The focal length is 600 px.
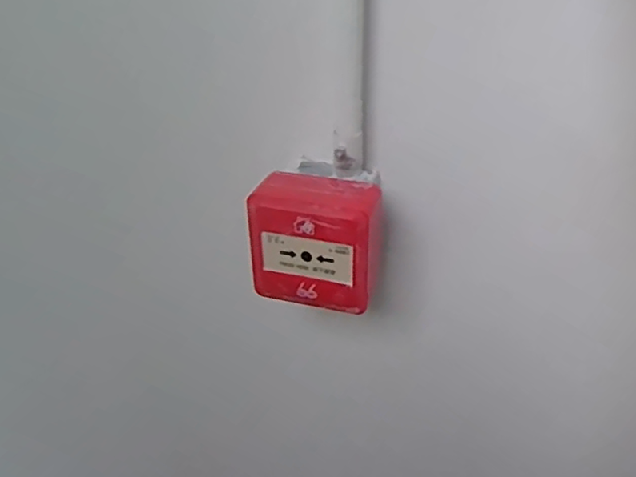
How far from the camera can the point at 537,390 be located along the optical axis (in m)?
0.629

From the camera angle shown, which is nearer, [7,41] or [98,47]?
[7,41]

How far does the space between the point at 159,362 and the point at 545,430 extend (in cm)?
40.4

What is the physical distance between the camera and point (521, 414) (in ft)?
2.095

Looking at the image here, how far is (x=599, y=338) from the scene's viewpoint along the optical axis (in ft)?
1.951

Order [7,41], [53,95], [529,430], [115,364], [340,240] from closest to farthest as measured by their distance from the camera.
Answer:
[7,41] < [53,95] < [340,240] < [115,364] < [529,430]

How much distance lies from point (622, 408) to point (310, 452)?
0.334m

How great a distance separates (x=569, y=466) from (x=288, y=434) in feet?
0.985

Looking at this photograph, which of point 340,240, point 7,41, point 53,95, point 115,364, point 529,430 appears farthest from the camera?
point 529,430

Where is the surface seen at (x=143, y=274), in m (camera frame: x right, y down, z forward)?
(-0.146, 0.030, 0.505)

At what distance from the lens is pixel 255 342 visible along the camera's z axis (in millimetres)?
619

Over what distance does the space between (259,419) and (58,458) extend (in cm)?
20.6

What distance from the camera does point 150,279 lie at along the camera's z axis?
0.515m

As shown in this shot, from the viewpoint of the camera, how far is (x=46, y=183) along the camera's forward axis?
37.6cm

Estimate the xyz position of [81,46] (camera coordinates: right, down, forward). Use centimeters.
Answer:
(-12.2, -9.9, 31.2)

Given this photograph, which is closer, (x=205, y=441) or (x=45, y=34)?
(x=45, y=34)

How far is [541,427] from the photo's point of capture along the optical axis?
0.634 meters

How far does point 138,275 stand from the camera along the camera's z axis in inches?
19.77

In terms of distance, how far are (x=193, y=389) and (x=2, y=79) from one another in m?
0.414

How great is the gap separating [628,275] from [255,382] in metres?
0.385

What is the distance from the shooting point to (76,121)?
1.154 ft

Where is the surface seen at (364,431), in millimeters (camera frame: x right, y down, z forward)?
(53, 220, 685)

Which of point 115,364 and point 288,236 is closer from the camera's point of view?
point 288,236
